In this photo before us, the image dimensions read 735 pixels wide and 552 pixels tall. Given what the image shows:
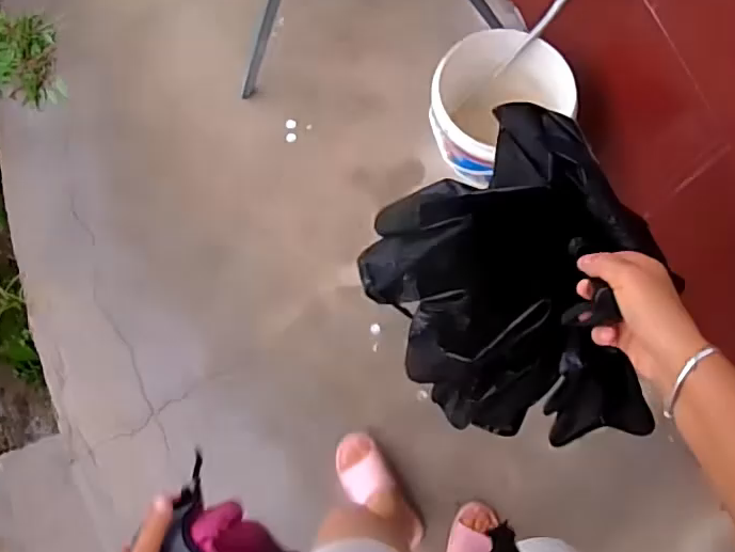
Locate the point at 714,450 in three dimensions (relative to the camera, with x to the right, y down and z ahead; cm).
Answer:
(23.0, 11.6, 38.5)

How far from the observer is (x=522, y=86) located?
4.137 feet

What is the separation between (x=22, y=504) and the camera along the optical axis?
1.468 meters

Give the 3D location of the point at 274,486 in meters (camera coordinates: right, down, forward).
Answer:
(-0.201, 0.434, 1.319)

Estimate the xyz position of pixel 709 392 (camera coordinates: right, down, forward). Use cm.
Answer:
(22.8, 7.7, 39.4)

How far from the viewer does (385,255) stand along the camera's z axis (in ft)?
2.639

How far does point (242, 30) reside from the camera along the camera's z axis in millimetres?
1573

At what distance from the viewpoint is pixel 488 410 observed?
0.803 m

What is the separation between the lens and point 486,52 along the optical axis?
1270 mm

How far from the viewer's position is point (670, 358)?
41.7 centimetres

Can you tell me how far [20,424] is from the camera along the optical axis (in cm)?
215.8

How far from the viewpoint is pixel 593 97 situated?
53.01 inches
